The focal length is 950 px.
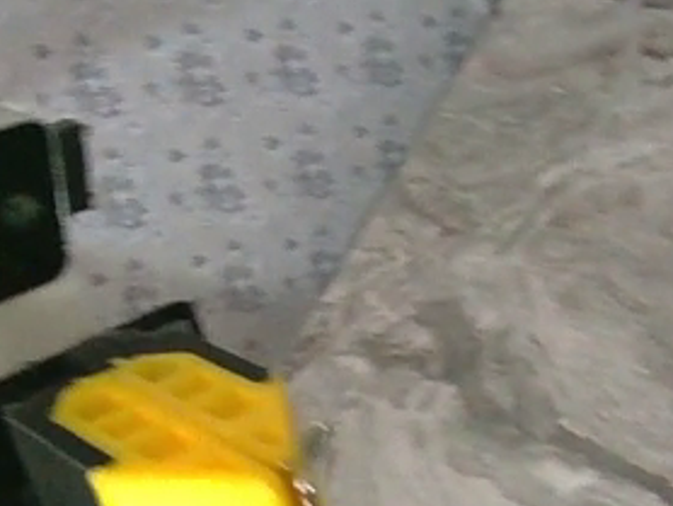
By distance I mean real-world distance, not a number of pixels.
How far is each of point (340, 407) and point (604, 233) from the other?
0.210m

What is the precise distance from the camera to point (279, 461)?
0.176 metres

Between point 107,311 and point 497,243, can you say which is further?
point 107,311

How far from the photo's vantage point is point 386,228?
74.9 cm

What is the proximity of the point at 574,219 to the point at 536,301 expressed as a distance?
0.058 metres

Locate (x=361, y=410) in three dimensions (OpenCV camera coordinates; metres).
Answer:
(0.017, 0.108, 0.642)

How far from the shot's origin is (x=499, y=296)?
24.12 inches

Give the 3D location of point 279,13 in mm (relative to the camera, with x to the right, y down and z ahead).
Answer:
(-48, -191, 786)

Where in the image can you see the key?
[306,490]

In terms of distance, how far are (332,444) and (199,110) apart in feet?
0.950

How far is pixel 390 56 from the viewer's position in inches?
33.35

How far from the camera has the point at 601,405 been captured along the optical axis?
509mm

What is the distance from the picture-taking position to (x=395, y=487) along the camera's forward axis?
57.8 centimetres

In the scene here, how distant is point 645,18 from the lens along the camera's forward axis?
67.1cm

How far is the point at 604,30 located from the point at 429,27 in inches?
8.05

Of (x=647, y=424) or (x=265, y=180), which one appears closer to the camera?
(x=647, y=424)

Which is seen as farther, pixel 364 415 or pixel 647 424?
pixel 364 415

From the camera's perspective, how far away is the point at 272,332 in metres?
0.816
